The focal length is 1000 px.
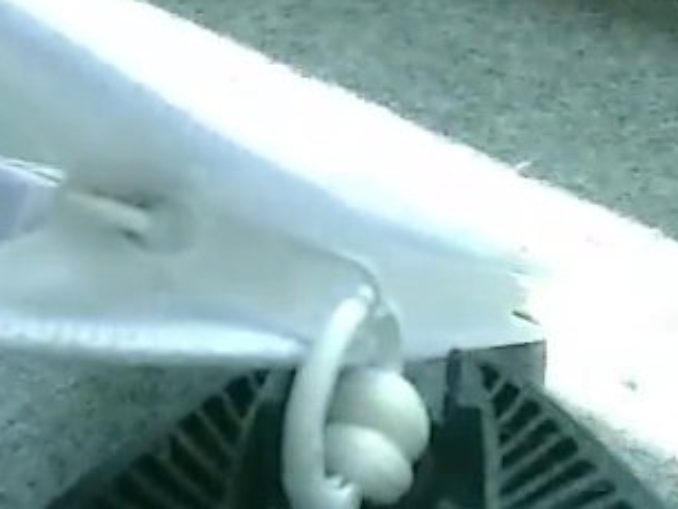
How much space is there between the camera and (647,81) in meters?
0.34

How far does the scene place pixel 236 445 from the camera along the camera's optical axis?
11.2cm

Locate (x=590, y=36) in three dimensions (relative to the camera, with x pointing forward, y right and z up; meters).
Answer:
(0.362, 0.093, 0.080)

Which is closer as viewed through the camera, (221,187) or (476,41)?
(221,187)

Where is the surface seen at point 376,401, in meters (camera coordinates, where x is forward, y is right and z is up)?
(0.121, 0.005, -0.018)

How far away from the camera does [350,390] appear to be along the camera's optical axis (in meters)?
0.12

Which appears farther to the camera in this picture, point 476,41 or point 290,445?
point 476,41

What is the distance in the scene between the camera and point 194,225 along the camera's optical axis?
0.371 feet

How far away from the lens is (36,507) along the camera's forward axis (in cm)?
26.1

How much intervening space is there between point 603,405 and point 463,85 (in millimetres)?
136

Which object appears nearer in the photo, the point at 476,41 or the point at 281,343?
the point at 281,343

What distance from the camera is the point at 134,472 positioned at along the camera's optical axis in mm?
104

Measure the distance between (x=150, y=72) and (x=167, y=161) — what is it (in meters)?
0.28

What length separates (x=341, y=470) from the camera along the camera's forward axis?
118 millimetres

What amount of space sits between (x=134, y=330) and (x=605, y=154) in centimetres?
24.0

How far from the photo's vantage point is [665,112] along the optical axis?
332mm

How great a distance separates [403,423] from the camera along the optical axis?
0.12 meters

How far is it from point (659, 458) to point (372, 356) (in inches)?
5.94

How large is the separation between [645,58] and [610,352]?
13.0 centimetres

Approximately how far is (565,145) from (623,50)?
0.06m

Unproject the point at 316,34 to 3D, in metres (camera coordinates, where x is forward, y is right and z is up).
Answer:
(0.378, -0.009, 0.084)
